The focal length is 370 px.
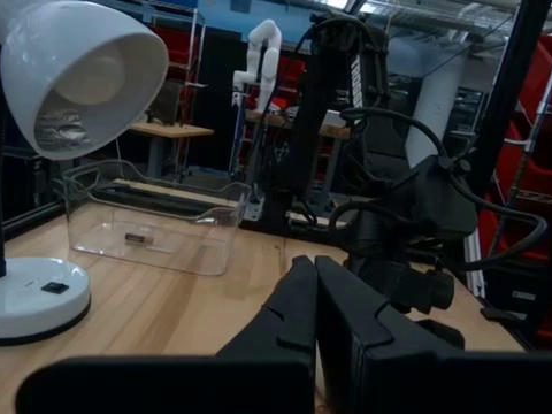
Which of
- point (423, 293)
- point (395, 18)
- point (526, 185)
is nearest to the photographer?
point (423, 293)

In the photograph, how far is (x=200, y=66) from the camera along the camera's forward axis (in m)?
3.491

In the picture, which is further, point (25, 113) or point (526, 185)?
point (526, 185)

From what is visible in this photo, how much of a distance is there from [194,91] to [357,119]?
3306 mm

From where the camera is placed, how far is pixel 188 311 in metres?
0.440

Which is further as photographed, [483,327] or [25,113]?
[483,327]

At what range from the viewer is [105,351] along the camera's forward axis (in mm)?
350

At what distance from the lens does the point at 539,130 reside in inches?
54.93

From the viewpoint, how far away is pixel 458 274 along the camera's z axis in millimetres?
728

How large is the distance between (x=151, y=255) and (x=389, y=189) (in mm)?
350

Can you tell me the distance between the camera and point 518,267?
0.748 m

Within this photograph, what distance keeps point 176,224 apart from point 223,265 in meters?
0.089

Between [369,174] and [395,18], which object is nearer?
[369,174]

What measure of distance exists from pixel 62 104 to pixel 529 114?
1.635m

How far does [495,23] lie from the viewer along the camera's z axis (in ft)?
13.999

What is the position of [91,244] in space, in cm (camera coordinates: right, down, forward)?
(-26.7, 5.4, 53.4)

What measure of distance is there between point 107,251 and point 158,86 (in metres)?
0.293

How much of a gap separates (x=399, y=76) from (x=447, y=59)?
0.589 metres

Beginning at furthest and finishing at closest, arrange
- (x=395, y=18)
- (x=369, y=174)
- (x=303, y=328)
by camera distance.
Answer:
1. (x=395, y=18)
2. (x=369, y=174)
3. (x=303, y=328)

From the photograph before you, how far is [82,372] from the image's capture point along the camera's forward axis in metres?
0.035

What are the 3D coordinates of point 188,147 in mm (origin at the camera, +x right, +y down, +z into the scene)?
(-827, -557, 3502)

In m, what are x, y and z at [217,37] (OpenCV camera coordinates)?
(-0.540, -1.577, 3.458)

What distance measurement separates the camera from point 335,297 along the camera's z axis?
7.9cm
